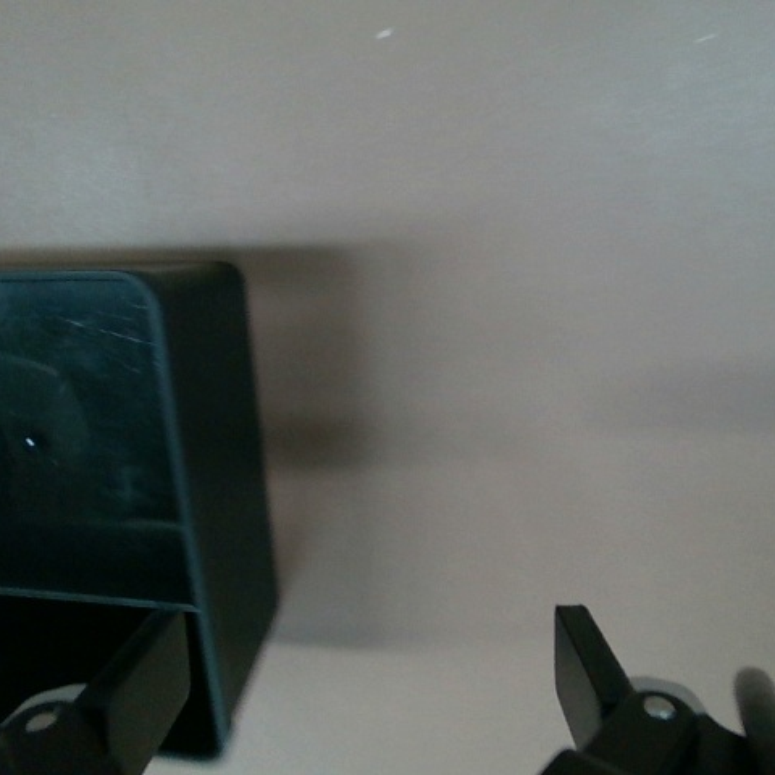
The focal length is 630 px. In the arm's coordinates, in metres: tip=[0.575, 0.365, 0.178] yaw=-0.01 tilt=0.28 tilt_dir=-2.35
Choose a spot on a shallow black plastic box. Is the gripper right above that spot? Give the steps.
Shallow black plastic box: pixel (79, 485)
Going straight down, the gripper lands at: (454, 396)
Error right in the picture ≈ -0.223 m
Error up in the picture ≈ -0.060 m
Picture right, in the arm's axes = (cos(yaw), sin(yaw)) = (cos(-0.01), sin(-0.01)) = (1.000, -0.010)
Picture up, in the arm's axes = (-sin(yaw), cos(yaw)) = (0.010, 1.000)
Move = error right × picture right + error up × picture up = -0.223 × (1.000, -0.010) + (-0.060) × (0.010, 1.000) = (-0.224, -0.058) m
Target = tip + move = (0.575, 0.365) + (-0.224, -0.058) = (0.351, 0.307) m
Distance to move = √((-0.224)² + (-0.058)²) = 0.231 m
Lined up (within 0.02 m)? 0.231 ≥ 0.02, so no
